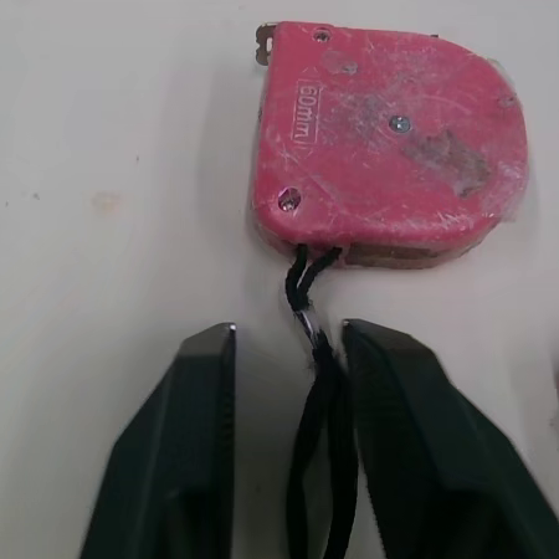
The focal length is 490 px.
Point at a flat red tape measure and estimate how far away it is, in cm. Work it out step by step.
Location: (388, 140)
Edges: (257, 140), (529, 156)
Apparent size = √((529 − 257)² + (156 − 140)²) = 272 px
Physical size ≈ 5.9 cm
Depth = focal length × physical size / apparent size = 490 × 5.9 / 272 = 10.6 cm
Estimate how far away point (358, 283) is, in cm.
10.8
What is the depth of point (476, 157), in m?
0.10
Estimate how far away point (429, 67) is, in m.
0.11
